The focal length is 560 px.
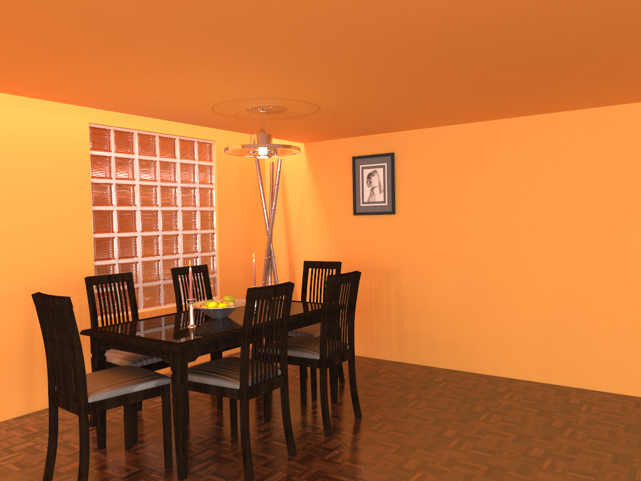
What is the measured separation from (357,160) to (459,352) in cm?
162

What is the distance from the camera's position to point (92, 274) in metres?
3.51

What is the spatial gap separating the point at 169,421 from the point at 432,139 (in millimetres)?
2581

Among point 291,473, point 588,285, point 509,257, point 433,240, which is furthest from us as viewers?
point 433,240

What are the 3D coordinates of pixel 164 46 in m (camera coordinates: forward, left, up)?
(2.01, 0.57, 0.70)

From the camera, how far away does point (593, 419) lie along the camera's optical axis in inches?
115

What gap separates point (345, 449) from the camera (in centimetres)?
259

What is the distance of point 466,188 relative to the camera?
3.81 meters

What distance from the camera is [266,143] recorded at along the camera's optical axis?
2.96 meters

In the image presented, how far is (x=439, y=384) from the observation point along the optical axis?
3588 mm

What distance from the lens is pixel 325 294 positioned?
2.76 meters

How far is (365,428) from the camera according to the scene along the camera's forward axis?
2852 millimetres

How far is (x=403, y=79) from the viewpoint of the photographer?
2565 millimetres

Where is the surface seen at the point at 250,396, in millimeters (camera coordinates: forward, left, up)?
(2339, 294, -655)

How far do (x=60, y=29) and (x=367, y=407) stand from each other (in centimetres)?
241

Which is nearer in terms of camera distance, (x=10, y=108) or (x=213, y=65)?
(x=213, y=65)

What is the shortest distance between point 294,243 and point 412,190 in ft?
3.85

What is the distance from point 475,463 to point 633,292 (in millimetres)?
1575

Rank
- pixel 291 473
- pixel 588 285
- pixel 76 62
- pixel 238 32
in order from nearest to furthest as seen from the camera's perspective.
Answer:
pixel 238 32 < pixel 76 62 < pixel 291 473 < pixel 588 285

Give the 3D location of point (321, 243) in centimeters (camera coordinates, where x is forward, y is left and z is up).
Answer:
(454, -1, -2)

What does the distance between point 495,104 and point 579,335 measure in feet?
4.95

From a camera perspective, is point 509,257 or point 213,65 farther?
point 509,257

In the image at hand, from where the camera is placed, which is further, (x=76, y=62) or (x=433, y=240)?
(x=433, y=240)
